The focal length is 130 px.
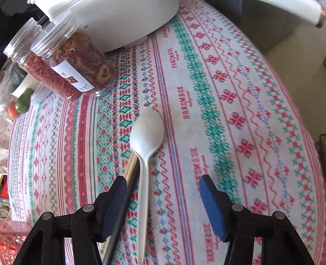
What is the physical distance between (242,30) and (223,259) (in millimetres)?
438

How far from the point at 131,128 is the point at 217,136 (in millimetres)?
83

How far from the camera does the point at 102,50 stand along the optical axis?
19.2 cm

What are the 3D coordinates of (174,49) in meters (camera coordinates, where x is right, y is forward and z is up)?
(0.014, 0.177, 0.117)

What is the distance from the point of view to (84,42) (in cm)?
12.3

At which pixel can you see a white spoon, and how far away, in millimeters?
(146, 142), 140 millimeters

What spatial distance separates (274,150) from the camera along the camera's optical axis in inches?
4.40

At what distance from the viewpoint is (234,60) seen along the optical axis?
0.150 meters

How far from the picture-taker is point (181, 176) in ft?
0.428

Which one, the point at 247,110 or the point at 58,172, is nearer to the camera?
the point at 247,110

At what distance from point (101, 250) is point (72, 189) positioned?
0.084 metres

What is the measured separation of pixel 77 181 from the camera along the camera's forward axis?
159mm

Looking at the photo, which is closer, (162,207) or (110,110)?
(162,207)

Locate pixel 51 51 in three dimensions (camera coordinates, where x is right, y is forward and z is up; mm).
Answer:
(-114, 102, 86)

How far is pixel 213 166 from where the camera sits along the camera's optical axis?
125mm

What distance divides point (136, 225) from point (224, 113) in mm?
139

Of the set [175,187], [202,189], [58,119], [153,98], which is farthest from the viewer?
[58,119]

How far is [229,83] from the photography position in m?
0.143
